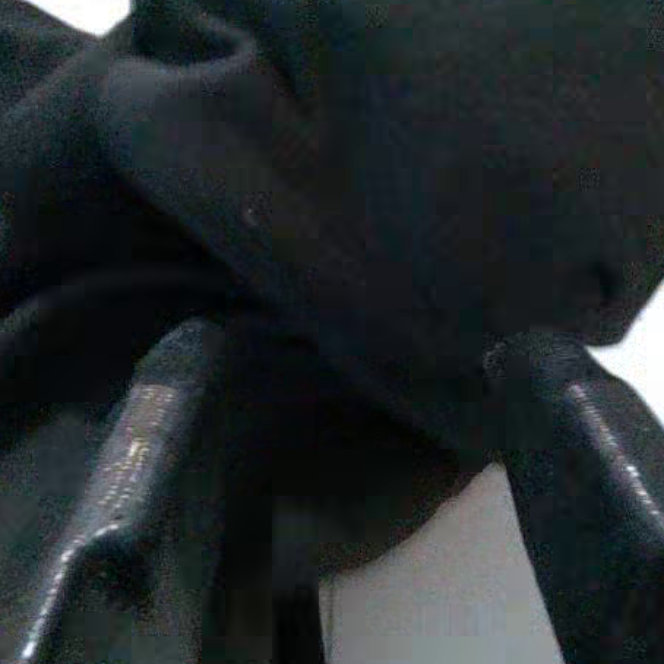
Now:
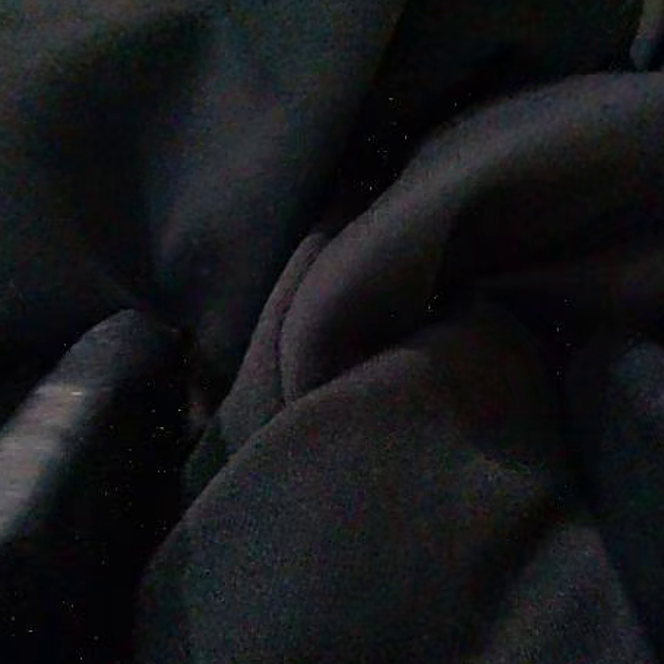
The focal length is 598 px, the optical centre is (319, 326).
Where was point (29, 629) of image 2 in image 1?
on the gripper
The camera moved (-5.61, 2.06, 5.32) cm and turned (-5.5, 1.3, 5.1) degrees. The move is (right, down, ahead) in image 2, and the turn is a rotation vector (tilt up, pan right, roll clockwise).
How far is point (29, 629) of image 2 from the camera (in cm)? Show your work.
Same point in image 1: it moves with the camera, so can't triangulate
Estimated depth ~ 5.7 cm
